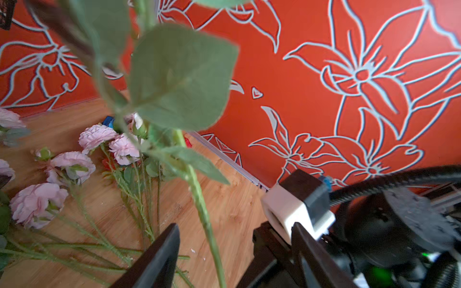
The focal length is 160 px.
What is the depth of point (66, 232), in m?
0.317
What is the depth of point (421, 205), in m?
0.156
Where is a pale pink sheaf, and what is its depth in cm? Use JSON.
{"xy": [96, 134], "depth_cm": 36.8}
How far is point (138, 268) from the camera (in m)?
0.062
